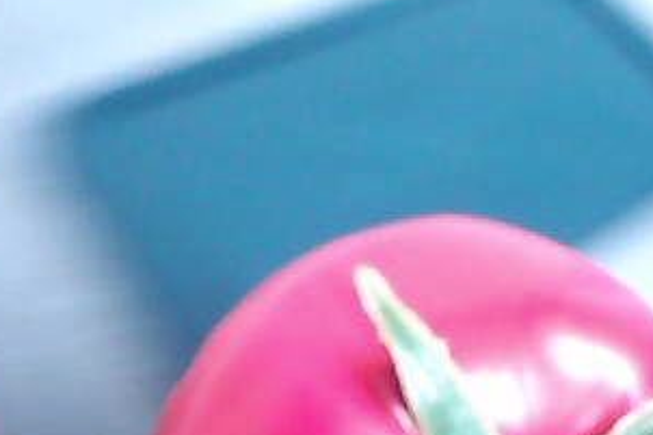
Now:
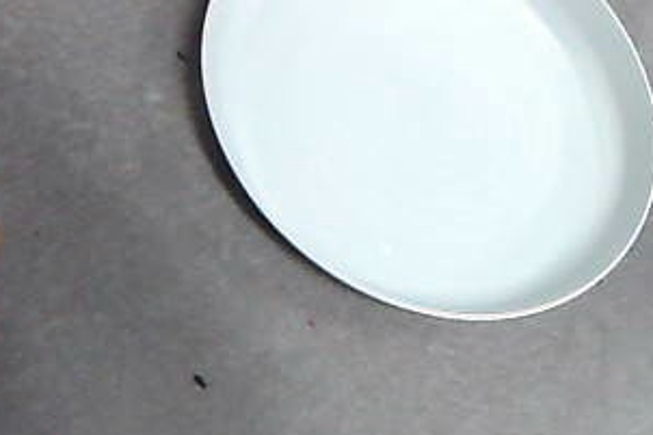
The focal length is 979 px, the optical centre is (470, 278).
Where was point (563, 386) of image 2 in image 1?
out of view
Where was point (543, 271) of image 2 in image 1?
out of view
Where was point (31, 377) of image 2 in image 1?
out of view
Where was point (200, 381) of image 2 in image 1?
out of view
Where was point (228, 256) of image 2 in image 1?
out of view
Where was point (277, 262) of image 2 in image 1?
out of view
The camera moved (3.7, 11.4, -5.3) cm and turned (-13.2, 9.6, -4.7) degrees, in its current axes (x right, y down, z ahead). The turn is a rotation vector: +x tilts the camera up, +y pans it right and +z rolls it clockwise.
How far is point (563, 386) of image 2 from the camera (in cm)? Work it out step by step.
Same point in image 1: out of view, so can't triangulate
Depth by eye: about 37.7 cm
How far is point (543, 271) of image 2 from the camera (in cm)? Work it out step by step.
Same point in image 1: out of view, so can't triangulate
Depth by eye: about 38.5 cm
